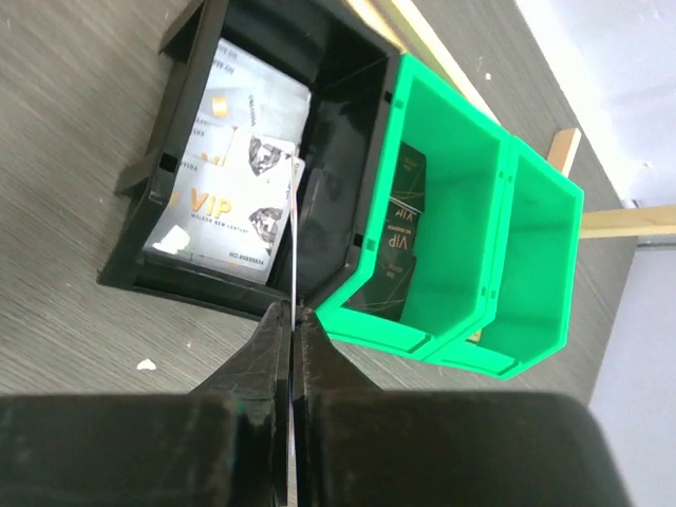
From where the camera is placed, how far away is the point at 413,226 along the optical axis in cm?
37.1

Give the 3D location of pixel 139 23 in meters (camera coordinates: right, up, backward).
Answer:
(-0.115, 0.134, -0.258)

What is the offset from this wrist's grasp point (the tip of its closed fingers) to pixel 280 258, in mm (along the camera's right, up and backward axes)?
(-23, 17, -151)

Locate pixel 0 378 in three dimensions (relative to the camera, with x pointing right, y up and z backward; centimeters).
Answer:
(-16.7, -6.2, -21.1)

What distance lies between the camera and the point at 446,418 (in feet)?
0.110

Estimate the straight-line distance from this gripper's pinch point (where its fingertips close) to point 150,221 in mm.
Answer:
89

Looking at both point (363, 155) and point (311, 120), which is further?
point (311, 120)

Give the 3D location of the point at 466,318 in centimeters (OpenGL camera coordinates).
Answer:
(8.8, -4.5, -32.3)

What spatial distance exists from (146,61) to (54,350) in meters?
0.170

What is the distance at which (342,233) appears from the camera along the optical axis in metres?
0.265

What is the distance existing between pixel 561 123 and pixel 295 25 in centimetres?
41.9

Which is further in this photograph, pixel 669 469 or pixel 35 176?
pixel 669 469

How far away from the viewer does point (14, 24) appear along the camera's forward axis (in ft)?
0.713

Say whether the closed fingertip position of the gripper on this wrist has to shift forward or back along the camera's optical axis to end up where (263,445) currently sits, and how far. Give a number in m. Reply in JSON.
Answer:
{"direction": "back", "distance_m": 0.101}

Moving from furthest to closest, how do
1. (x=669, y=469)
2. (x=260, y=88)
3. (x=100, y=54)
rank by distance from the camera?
1. (x=669, y=469)
2. (x=260, y=88)
3. (x=100, y=54)

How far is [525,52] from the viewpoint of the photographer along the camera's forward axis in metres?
0.517

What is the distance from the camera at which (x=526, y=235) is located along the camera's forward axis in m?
0.436

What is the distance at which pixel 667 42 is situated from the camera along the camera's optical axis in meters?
0.500

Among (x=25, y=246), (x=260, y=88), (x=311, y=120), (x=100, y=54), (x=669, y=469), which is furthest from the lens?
(x=669, y=469)

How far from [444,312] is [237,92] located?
0.676 feet

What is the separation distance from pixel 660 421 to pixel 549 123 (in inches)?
14.51

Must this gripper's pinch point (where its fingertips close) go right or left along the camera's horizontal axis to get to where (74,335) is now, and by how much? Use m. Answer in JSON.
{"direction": "left", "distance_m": 0.126}

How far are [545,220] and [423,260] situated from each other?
0.139 meters

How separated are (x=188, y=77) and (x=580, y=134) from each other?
545 millimetres

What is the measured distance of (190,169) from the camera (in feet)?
0.848

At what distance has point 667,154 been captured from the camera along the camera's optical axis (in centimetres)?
60.9

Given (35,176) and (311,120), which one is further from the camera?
(311,120)
